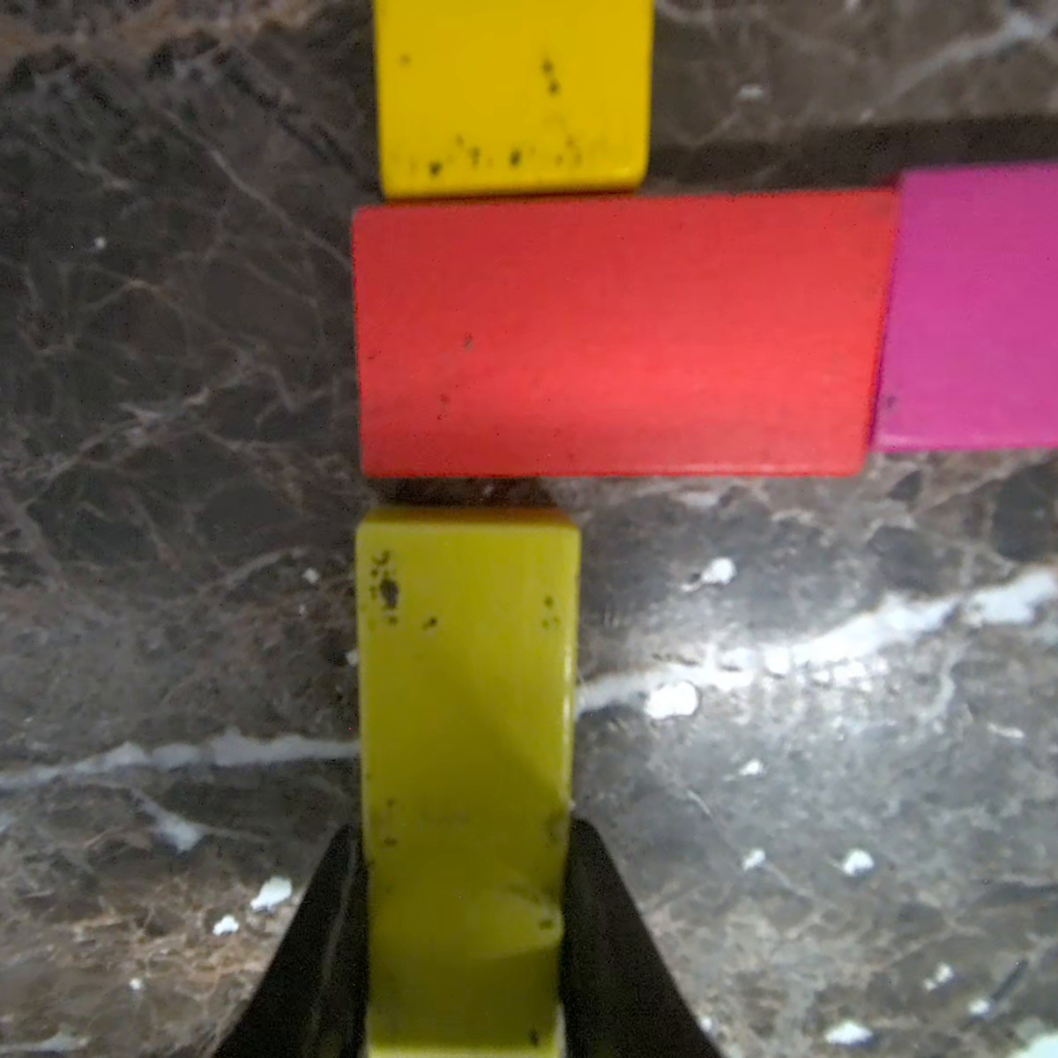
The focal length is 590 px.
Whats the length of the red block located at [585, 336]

Best guess, 59 mm.

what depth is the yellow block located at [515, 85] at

Roughly 64 mm from the viewpoint.

